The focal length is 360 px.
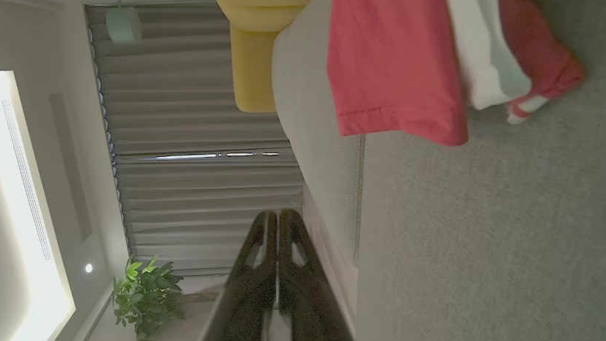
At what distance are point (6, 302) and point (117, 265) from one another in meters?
1.438

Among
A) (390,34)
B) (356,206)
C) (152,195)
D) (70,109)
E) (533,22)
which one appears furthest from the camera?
(152,195)

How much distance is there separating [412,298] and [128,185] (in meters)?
4.041

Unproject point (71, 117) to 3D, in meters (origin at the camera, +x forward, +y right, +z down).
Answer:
(3.431, -2.298, -0.530)

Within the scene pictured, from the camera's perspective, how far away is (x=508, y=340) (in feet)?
0.552

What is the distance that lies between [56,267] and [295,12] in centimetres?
311.7

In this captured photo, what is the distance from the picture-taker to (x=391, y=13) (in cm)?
19.5

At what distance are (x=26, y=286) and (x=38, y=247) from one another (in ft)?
1.131

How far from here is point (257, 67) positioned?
2.687 metres

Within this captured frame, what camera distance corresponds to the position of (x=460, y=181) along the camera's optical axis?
8.08 inches

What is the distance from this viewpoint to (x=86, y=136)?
353.7cm

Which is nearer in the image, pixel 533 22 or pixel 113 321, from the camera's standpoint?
pixel 533 22

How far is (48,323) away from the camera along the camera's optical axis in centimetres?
299.3

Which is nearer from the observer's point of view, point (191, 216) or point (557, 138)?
point (557, 138)

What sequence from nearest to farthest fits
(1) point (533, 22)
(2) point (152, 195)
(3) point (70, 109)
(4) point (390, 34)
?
(1) point (533, 22)
(4) point (390, 34)
(3) point (70, 109)
(2) point (152, 195)

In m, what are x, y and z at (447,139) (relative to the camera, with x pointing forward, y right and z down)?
(0.171, 0.065, -0.014)

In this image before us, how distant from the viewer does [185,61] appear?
11.434 feet

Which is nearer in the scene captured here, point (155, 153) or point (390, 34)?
point (390, 34)

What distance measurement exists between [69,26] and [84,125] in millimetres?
925

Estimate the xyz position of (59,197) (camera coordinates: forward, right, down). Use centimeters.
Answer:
(319.4, -229.2, 25.0)

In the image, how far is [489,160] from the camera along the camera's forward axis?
0.596 feet

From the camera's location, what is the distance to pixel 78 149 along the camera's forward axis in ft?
11.616

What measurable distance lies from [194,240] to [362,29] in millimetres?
4152
